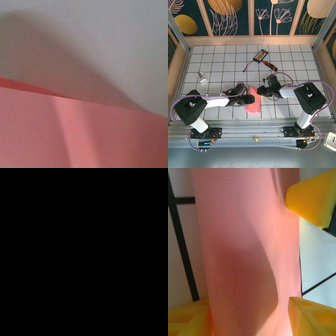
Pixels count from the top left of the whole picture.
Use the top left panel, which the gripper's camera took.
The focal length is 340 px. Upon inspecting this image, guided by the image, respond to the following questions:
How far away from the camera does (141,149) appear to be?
83 millimetres

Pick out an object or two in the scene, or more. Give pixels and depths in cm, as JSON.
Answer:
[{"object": "paper", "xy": [42, 158], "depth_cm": 9.5}]

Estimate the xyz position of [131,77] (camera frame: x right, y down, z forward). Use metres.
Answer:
(0.013, -0.001, 0.092)

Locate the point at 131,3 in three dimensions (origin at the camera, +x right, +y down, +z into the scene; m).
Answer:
(0.013, -0.020, 0.093)

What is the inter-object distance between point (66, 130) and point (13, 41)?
52 millimetres

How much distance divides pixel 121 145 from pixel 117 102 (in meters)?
0.01

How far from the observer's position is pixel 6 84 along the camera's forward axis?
0.417ft

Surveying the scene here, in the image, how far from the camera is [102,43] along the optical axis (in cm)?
10.0

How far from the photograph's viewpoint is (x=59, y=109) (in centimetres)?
9.4

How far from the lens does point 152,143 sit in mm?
82

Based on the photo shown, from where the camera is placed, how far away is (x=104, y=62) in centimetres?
9.9

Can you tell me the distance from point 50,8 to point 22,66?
0.079 feet

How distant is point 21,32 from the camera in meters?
0.13

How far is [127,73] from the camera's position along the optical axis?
0.307 feet
